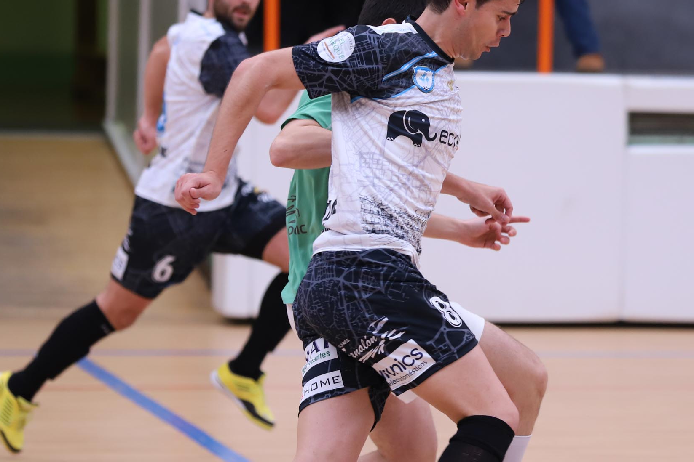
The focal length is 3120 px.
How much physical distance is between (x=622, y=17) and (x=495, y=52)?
125 cm

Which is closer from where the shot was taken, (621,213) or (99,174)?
(621,213)

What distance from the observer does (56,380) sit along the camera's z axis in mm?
15152

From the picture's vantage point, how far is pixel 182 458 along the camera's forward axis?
11.7 metres

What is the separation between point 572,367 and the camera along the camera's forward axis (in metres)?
16.3

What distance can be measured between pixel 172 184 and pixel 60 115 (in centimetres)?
1899

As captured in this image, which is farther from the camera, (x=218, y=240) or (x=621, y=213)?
(x=621, y=213)

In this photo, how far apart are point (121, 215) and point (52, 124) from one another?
6404mm

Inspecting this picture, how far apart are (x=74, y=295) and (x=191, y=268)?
8080 mm

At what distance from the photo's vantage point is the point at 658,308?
751 inches

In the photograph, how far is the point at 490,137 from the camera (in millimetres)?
18459

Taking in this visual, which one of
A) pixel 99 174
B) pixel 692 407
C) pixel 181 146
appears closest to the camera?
pixel 181 146

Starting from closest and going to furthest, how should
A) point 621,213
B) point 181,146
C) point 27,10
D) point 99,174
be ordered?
point 181,146 < point 621,213 < point 99,174 < point 27,10

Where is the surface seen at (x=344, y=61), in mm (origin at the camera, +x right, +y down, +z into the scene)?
(-4, -352, 6478)

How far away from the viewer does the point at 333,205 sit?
6.66 metres

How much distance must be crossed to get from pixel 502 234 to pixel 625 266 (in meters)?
11.6

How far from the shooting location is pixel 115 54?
85.7 ft

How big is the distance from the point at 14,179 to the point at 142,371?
7.97 m

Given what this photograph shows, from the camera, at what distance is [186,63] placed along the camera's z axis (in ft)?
37.8

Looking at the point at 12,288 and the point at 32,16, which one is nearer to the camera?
the point at 12,288

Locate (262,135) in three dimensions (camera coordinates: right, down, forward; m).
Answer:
(-0.48, -0.55, 17.80)

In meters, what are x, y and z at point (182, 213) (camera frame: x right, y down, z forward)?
(-0.60, -0.07, 11.40)

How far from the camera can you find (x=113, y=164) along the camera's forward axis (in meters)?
24.2
